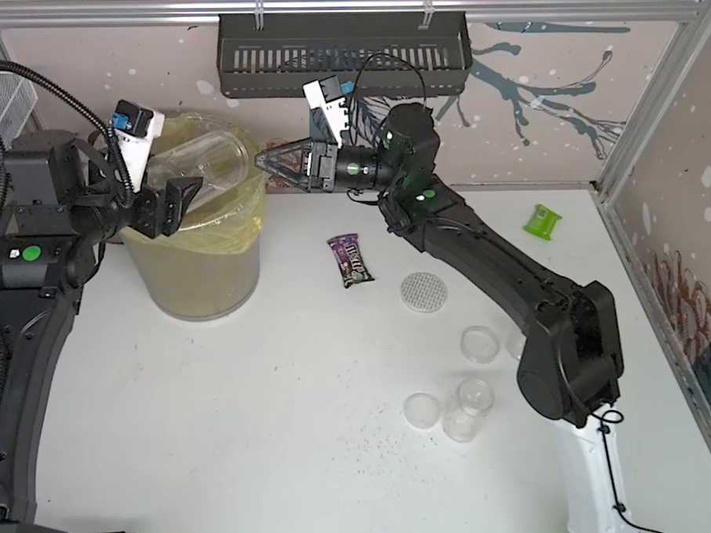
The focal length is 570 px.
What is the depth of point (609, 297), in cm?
57.1
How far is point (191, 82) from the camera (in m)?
1.088
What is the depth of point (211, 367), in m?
0.980
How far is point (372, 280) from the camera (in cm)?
106.9
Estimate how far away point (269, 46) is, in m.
0.966
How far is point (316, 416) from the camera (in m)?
0.917
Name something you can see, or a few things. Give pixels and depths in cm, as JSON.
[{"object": "green snack packet", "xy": [541, 223], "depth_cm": 115.8}]
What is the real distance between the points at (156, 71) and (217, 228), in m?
0.428
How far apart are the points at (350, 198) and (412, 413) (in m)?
0.384
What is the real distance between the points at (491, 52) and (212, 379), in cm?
76.6
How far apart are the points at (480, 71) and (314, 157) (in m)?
0.540
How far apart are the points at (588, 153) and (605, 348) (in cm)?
75.9
